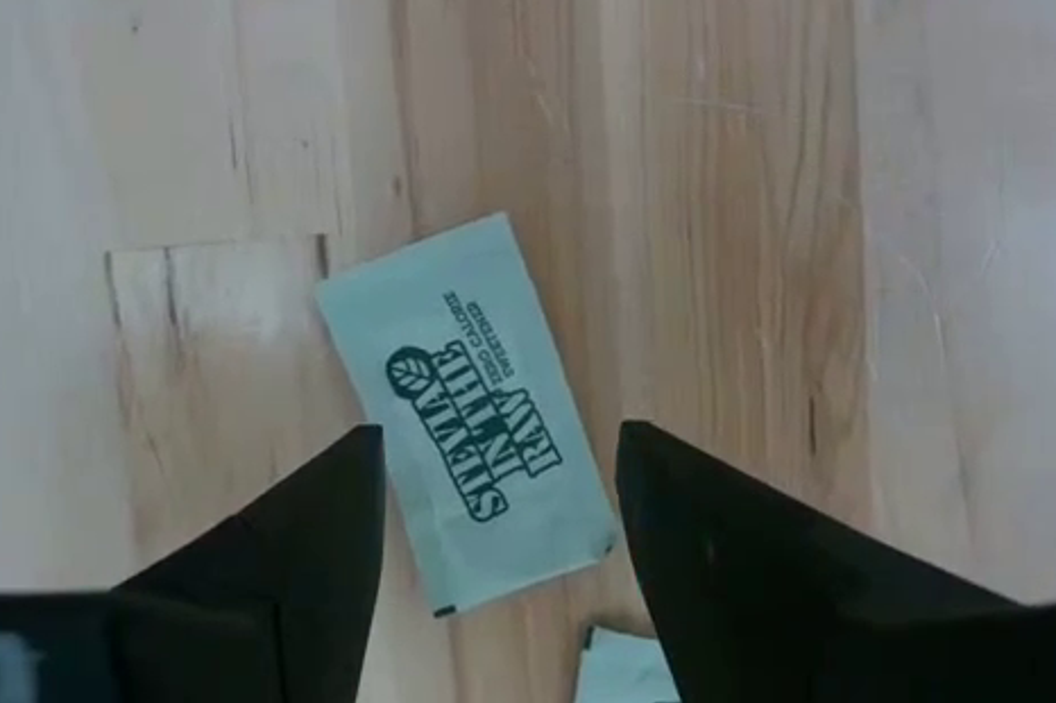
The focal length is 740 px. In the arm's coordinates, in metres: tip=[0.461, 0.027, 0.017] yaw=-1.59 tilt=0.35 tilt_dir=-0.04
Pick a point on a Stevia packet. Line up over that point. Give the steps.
Stevia packet: at (465, 413)
Spot straight below the gripper: (502, 440)
Gap right in the image ~ -0.006 m
Gap up in the image ~ 0.005 m
Image right, in the arm's axes = (cos(yaw), sin(yaw)) = (cos(-1.59), sin(-1.59)) = (-0.019, -1.000)
Image up, in the arm's axes = (-sin(yaw), cos(yaw)) = (1.000, -0.019)
Move = gap right * image right + gap up * image up = -0.006 * (-0.019, -1.000) + 0.005 * (1.000, -0.019) = (0.005, 0.006) m
Goal = tip + move = (0.461, 0.027) + (0.005, 0.006) = (0.466, 0.033) m
Length of the move = sqrt(0.005**2 + 0.006**2) = 0.008 m
Lined up before moving (within 0.02 m)? 0.008 < 0.02, so yes
